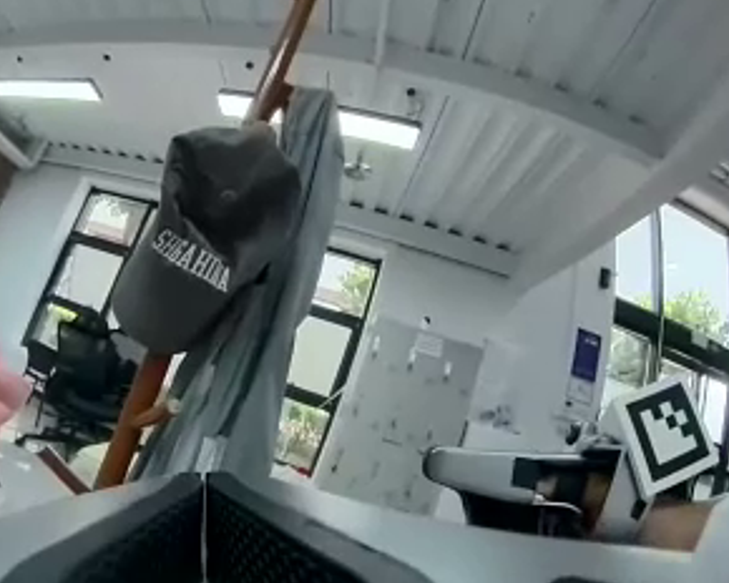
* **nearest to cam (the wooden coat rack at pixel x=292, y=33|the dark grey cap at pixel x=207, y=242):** The dark grey cap
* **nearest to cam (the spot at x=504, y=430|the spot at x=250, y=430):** The spot at x=250, y=430
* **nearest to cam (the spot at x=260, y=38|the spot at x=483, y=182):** The spot at x=260, y=38
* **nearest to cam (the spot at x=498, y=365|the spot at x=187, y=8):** The spot at x=187, y=8
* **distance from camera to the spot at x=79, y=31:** 1.78 m
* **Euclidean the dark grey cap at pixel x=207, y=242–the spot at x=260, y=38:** 2.12 m
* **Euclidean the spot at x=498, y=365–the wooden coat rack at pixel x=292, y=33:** 3.67 m
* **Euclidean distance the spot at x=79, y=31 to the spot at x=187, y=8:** 0.89 m
